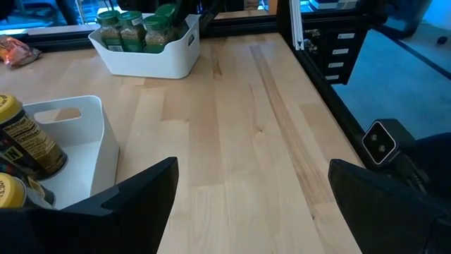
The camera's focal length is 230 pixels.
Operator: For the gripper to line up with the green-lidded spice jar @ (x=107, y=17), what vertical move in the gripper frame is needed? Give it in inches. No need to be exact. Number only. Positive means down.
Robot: -4
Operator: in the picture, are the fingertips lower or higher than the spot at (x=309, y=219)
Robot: higher
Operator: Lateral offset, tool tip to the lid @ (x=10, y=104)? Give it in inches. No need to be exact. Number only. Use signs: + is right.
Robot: -10
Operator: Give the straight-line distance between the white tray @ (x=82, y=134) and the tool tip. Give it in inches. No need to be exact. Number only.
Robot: 12
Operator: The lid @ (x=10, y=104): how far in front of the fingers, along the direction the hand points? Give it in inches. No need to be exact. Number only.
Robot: 5
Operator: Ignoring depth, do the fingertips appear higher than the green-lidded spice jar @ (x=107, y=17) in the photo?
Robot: no
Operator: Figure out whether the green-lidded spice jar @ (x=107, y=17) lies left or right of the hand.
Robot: left
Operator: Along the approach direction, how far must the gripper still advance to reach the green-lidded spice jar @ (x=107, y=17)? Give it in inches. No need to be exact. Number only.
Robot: 14
